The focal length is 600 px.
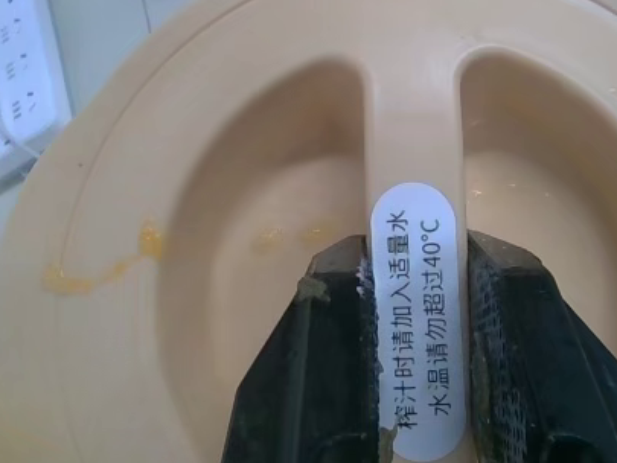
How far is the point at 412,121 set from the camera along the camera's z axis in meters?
0.096

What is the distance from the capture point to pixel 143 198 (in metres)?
0.105

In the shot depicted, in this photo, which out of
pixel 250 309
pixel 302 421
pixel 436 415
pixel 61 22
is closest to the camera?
pixel 302 421

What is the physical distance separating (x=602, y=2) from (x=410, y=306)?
0.217ft

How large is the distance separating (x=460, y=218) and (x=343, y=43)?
3.8 cm

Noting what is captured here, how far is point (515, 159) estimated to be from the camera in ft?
0.370

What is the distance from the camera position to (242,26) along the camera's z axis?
10.9 cm

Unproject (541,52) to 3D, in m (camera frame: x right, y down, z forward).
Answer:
(0.041, -0.031, 0.100)

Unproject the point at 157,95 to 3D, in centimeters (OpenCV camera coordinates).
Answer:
(-2.7, -2.5, 10.9)

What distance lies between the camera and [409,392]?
8.7 cm

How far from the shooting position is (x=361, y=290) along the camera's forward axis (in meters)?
0.084

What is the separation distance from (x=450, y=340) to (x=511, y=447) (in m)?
0.022

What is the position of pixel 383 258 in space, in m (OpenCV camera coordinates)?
(0.011, 0.004, 0.091)

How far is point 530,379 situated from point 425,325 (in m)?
0.025

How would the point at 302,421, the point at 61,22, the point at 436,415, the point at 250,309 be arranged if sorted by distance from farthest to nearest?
the point at 61,22, the point at 250,309, the point at 436,415, the point at 302,421

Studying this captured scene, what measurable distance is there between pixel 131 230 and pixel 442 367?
0.185ft

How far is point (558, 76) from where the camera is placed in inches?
3.93

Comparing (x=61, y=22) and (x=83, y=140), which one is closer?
(x=83, y=140)

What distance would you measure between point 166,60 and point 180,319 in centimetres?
4.7

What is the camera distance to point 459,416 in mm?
86

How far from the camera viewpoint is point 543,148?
0.360 feet

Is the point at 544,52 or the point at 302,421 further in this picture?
the point at 544,52

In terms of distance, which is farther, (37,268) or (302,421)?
(37,268)
